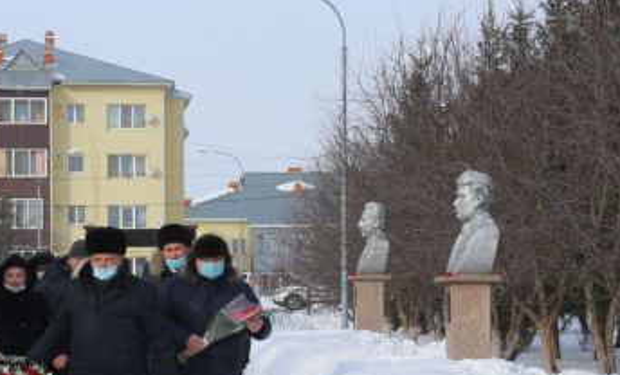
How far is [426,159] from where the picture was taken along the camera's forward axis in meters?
30.4

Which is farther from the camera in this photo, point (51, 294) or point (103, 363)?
point (51, 294)

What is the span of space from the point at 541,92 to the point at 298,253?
84.5ft

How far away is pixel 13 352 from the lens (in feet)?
45.6

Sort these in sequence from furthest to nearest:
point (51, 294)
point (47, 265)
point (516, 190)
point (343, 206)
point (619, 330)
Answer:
point (619, 330) → point (343, 206) → point (516, 190) → point (47, 265) → point (51, 294)

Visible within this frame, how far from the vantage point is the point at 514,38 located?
31755mm

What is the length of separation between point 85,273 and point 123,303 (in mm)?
381

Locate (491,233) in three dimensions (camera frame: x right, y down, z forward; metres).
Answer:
(2.10, 0.53, 19.07)

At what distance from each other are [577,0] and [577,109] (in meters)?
4.46

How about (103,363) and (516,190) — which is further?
(516,190)

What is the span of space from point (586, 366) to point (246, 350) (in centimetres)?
2222

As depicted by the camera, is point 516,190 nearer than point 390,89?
Yes

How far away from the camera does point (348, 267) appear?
40.1 meters

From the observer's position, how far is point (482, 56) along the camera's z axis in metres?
31.9

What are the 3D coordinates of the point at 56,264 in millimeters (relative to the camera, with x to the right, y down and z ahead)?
(-2784, 844, 17786)

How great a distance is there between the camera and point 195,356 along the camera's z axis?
11716mm

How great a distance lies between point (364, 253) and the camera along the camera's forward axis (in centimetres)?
2843

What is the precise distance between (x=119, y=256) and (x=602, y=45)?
12.4m

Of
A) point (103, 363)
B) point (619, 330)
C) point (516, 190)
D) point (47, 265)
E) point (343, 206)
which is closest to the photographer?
point (103, 363)

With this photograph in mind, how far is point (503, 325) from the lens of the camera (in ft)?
116

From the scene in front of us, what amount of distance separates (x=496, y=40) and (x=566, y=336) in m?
24.5

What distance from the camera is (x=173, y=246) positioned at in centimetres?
1343

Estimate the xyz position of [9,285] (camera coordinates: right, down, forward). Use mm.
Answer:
(-2586, 848, 13915)
